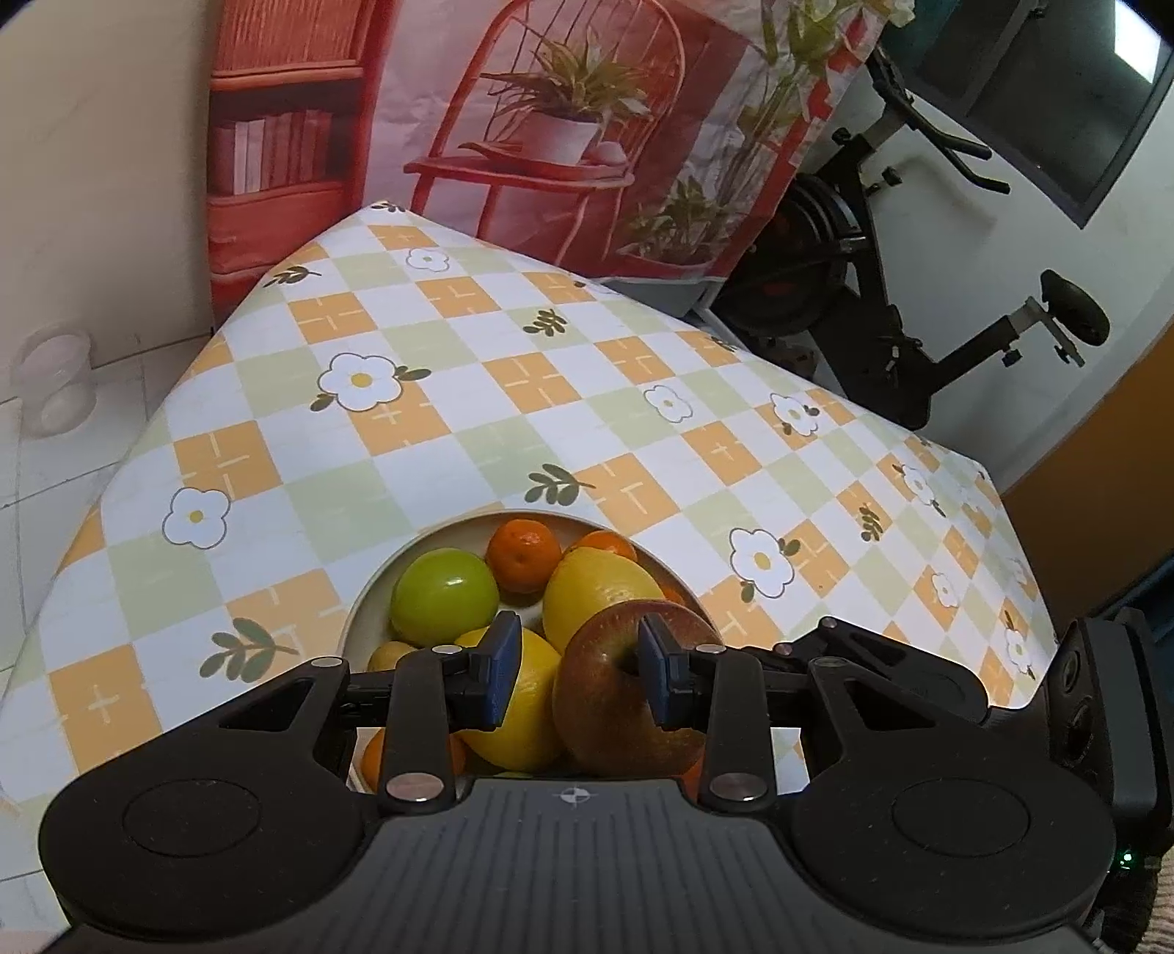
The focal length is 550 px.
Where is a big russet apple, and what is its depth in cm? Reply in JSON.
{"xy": [605, 723], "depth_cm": 15.2}
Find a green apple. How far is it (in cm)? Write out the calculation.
Position in the image: (446, 594)
Edge pixels: (419, 556), (459, 635)
Span in the image = sqrt((459 - 419)^2 + (635 - 556)^2) = 89 px
Real span: about 3.8 cm
Depth = focal length * real span / span in the image = 550 * 3.8 / 89 = 23.5 cm
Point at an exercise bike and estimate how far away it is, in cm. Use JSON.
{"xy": [789, 286], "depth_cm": 134.1}
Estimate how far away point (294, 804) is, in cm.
5.2
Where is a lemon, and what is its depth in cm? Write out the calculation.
Position in the image: (588, 577)
Edge pixels: (543, 614), (636, 564)
Span in the image = sqrt((636 - 543)^2 + (614 - 564)^2) = 106 px
Real span: about 4.7 cm
Depth = focal length * real span / span in the image = 550 * 4.7 / 106 = 24.4 cm
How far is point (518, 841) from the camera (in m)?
0.052
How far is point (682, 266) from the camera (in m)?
1.215
